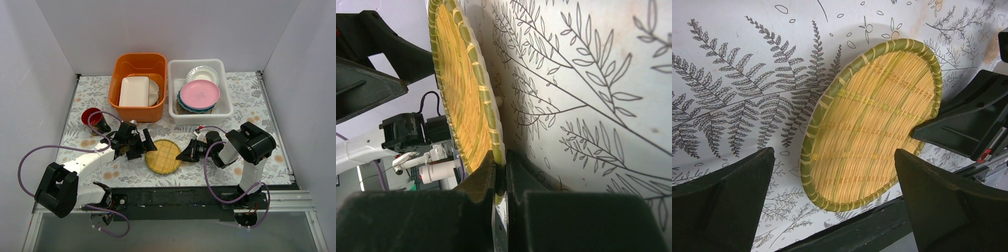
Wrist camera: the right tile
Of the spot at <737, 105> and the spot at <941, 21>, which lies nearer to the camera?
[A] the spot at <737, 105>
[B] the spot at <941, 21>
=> [A] the spot at <737, 105>
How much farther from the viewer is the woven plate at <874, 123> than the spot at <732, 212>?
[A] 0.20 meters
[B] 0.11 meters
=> [B] 0.11 meters
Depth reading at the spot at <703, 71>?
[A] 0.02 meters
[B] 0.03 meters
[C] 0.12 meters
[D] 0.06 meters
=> [C] 0.12 meters
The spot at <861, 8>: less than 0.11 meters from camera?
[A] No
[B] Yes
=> [A] No
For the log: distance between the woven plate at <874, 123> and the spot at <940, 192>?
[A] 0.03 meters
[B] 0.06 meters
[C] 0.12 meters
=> [C] 0.12 meters
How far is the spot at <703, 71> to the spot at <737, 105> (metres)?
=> 0.03 meters
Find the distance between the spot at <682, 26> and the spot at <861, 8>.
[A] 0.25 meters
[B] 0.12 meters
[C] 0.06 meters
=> [B] 0.12 meters
